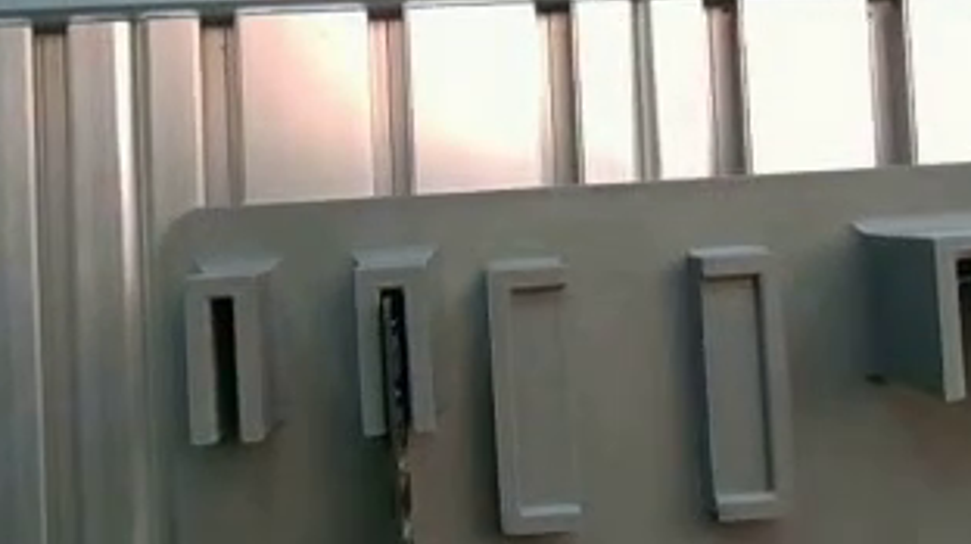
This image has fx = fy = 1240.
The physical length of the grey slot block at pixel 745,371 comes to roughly 5.9 centimetres.
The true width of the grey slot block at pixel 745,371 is 1.9 centimetres.
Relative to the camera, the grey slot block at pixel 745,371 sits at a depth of 27.4 centimetres.
